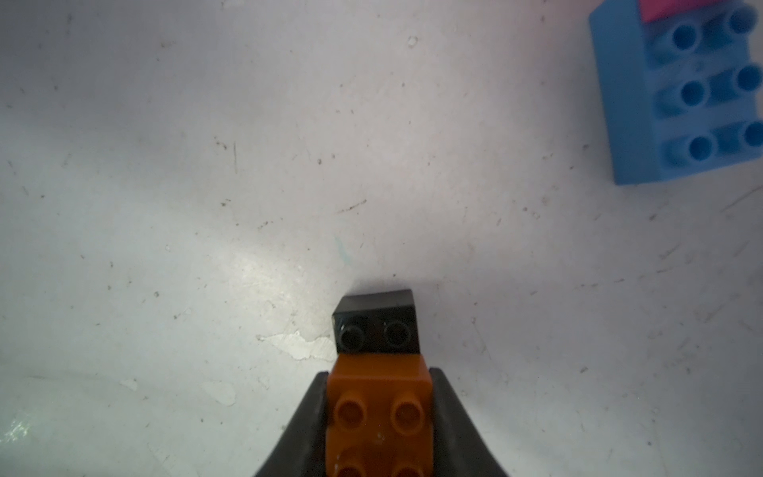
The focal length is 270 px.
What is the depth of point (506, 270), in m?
0.114
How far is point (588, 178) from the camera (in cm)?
10.9
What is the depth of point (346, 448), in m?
0.079
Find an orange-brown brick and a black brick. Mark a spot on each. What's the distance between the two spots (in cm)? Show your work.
Orange-brown brick: at (380, 416), depth ~ 8.0 cm
Black brick: at (376, 326), depth ~ 9.9 cm
Difference across the image ~ 1.9 cm
Depth difference = 9.9 - 8.0 = 1.9 cm
Straight-line distance = sqrt(difference across the image**2 + depth difference**2) = sqrt(1.9**2 + 1.9**2) = 2.7 cm
